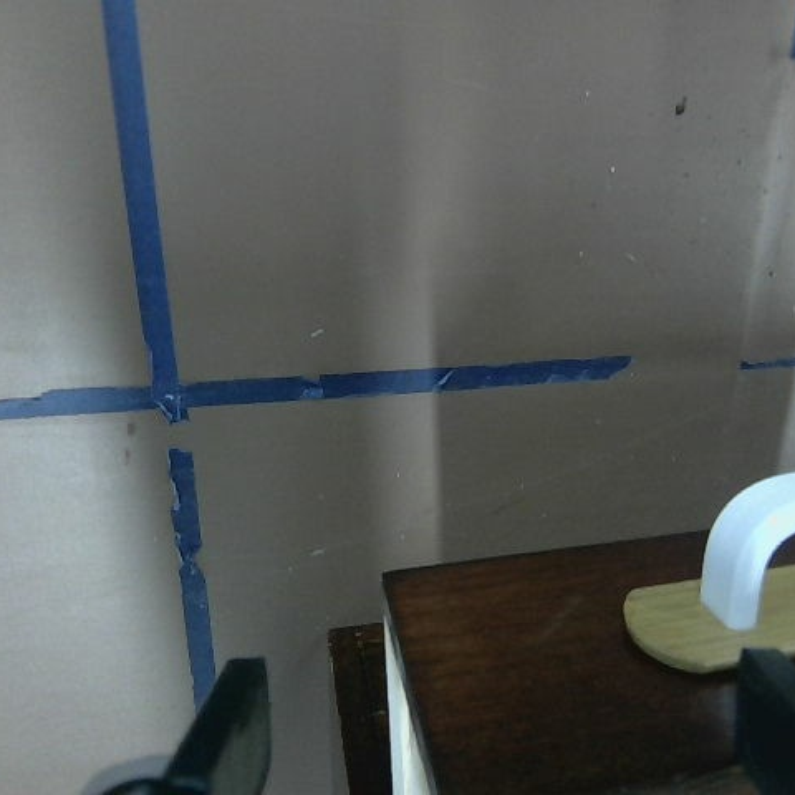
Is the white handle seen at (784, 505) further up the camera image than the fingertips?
Yes.
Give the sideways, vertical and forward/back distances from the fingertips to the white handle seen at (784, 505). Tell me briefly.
Estimate: 7.8 centimeters right, 2.5 centimeters up and 4.3 centimeters forward.
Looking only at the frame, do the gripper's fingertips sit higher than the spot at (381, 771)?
Yes.
